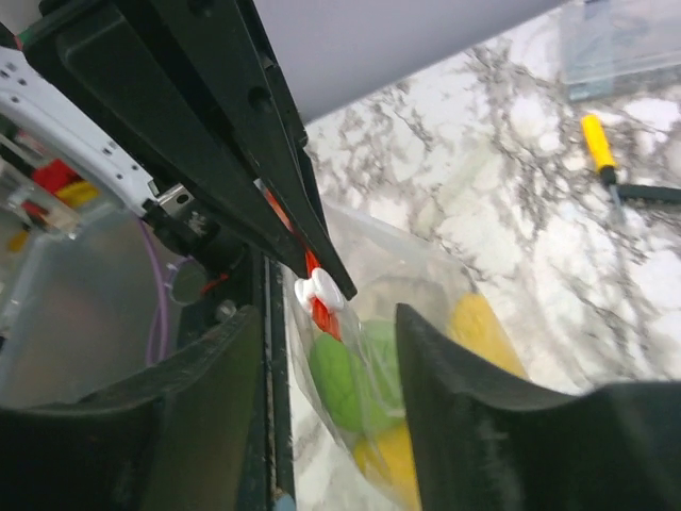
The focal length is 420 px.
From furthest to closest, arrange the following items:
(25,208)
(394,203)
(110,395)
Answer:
(25,208) > (394,203) > (110,395)

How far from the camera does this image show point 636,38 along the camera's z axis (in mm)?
468

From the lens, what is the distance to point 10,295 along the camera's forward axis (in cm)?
79.4

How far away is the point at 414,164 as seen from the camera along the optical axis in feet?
1.787

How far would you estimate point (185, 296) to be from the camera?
58.1 centimetres

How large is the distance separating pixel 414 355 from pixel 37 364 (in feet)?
2.395

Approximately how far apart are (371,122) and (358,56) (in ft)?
0.439

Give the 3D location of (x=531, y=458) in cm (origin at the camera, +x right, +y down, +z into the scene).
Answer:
(2.2, 2.4, 4.9)

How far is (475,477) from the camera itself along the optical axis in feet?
0.206

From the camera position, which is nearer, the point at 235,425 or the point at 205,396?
the point at 205,396

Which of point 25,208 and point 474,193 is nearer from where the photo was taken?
point 474,193

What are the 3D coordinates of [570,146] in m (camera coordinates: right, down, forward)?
(0.253, -0.124, 0.460)

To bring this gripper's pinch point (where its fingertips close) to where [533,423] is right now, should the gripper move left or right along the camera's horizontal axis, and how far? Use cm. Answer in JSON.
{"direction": "right", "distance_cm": 2.6}

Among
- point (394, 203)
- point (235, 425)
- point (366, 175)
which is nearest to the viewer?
point (235, 425)

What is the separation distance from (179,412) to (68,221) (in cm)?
89.8

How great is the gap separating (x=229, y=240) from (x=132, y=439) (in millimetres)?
501

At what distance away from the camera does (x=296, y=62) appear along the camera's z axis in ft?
2.200

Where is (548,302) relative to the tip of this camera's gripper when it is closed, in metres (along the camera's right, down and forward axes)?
(0.192, 0.021, 0.227)

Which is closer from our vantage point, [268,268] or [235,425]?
[235,425]

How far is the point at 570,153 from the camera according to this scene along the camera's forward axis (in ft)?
1.491

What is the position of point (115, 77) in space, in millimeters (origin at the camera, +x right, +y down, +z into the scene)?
(-66, -53, 120)

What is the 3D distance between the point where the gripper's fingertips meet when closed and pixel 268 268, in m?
0.417

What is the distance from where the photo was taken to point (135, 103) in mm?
126

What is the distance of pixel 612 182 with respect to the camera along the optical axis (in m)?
0.404

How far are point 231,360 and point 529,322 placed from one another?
0.331 meters

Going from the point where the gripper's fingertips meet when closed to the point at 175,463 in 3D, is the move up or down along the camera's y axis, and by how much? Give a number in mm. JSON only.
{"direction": "down", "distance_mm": 17}

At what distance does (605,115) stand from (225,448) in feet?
1.729
